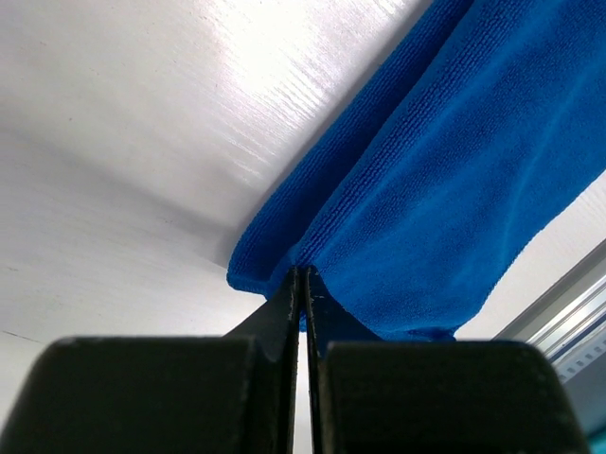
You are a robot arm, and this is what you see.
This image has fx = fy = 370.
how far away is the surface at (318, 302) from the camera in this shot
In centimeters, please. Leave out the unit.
10.5
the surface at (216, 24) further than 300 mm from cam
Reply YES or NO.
NO
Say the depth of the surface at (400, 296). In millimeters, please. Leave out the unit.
204
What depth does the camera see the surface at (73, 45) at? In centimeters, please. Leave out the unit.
11.3
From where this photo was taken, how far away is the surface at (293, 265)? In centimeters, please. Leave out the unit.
14.7
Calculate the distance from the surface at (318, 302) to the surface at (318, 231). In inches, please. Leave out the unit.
1.8
